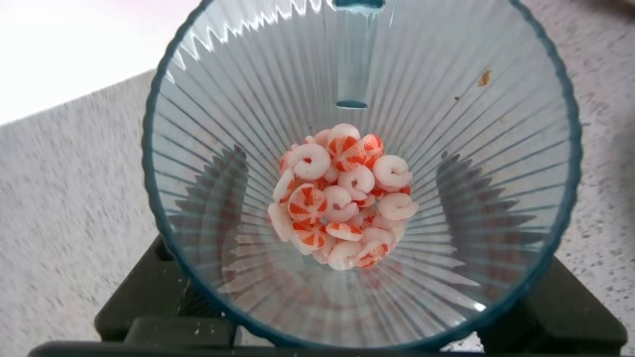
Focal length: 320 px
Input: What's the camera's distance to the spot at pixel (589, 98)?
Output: 0.224m
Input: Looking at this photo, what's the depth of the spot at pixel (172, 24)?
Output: 0.280m
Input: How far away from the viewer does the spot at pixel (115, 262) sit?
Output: 0.283m
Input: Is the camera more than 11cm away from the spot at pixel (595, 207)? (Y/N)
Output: Y
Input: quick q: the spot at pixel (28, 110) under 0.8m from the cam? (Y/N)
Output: Y
